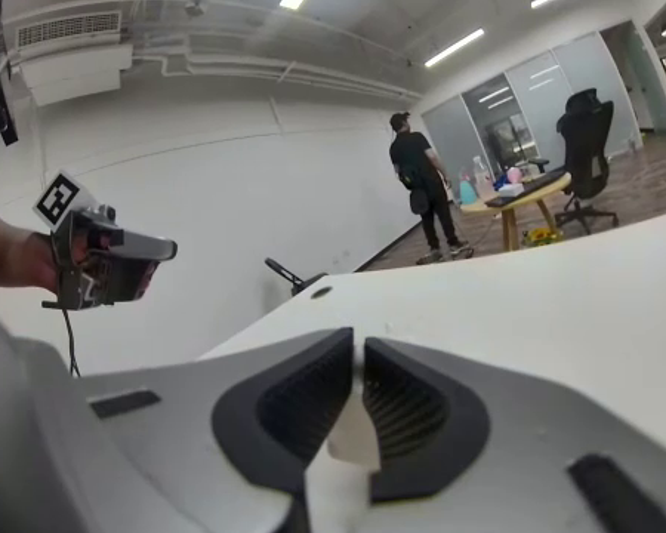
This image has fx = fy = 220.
- camera to point [403, 259] distance pls
[metres]
- 2.9 m.
- Where along the depth axis is point [352, 22], counting from the camera in metres?
- 2.3 m.
- How much distance lies between point [352, 22] and point [293, 156], point to point in metres?
- 2.6 m.
- Camera distance of point [199, 136] in metres?
- 2.0 m.
- How long would a straight line from point [403, 259] to point [450, 221] be in metres?
- 0.9 m.
- Give me the range from the camera to point [452, 243]. [metres]
- 2.2 m.
- What's the camera's distance to point [450, 221] in metres?
- 2.2 m.
